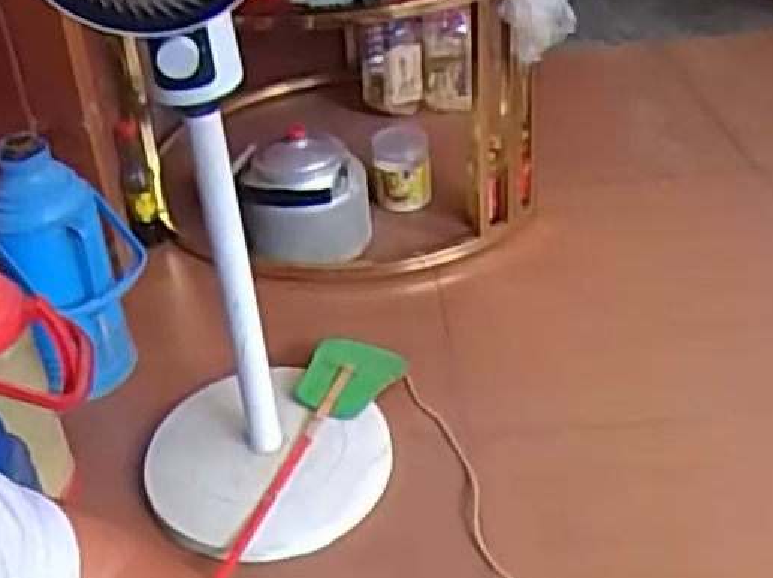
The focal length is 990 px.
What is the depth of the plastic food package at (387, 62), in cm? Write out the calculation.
Edge pixels: (389, 21), (393, 115)
Real size ≈ 18.2 cm
Size in the image = √((393 - 389)² + (115 - 21)²) = 94 px
Depth = focal length × real size / size in the image = 990 × 18.2 / 94 = 191.7 cm
